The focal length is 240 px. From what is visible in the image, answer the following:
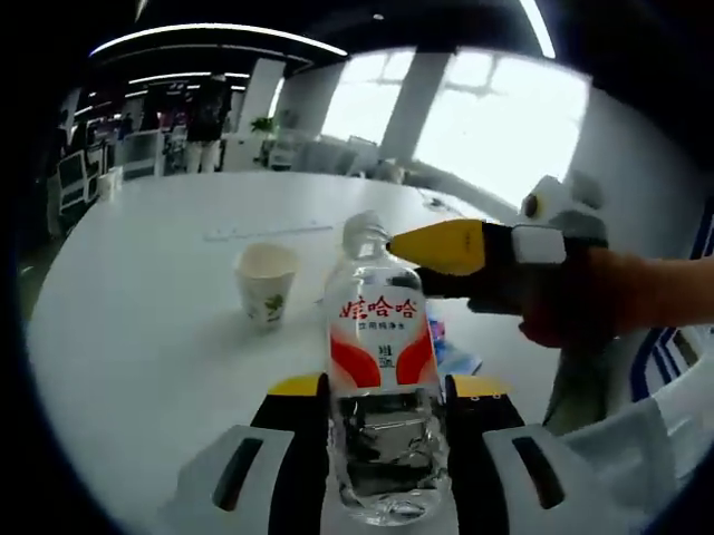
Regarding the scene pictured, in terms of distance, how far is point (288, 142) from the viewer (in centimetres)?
247.6

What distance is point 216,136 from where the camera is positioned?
1.681 m

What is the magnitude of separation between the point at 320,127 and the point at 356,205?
4230 mm

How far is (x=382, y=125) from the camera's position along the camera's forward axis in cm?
296.5

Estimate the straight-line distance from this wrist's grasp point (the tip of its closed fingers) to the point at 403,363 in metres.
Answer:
0.038

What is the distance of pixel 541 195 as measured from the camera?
152 mm

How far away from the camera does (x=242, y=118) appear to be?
367.2 centimetres

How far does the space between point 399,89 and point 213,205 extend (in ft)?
10.455

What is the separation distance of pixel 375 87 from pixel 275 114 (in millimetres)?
2915

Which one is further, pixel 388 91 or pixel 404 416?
pixel 388 91

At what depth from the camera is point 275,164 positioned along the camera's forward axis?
8.420 feet

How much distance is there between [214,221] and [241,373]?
0.378 m

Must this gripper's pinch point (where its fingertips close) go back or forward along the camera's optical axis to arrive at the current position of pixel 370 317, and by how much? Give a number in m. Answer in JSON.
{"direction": "back", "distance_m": 0.023}

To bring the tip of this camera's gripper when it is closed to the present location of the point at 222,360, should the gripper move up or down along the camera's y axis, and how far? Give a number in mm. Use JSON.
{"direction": "down", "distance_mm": 38}

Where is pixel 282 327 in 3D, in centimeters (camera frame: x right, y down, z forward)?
(-11.7, 6.2, 26.3)

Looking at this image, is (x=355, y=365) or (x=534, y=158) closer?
(x=355, y=365)

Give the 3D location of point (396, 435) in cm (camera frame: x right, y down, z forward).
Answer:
(0.6, 6.2, 7.7)

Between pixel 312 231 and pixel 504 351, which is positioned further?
pixel 312 231

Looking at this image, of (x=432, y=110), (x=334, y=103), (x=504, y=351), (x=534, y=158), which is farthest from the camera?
(x=334, y=103)

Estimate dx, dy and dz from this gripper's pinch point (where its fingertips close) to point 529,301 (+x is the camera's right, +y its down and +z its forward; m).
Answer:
(0.100, -0.033, 0.008)

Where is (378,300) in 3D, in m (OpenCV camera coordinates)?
(-0.001, 0.011, 0.106)

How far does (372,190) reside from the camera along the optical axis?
3.470 ft

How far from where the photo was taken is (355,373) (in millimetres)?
90

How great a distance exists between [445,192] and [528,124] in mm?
1247

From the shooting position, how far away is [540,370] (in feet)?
1.075

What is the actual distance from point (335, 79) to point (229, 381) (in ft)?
16.667

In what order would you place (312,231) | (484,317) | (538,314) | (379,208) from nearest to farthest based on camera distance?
(538,314), (484,317), (312,231), (379,208)
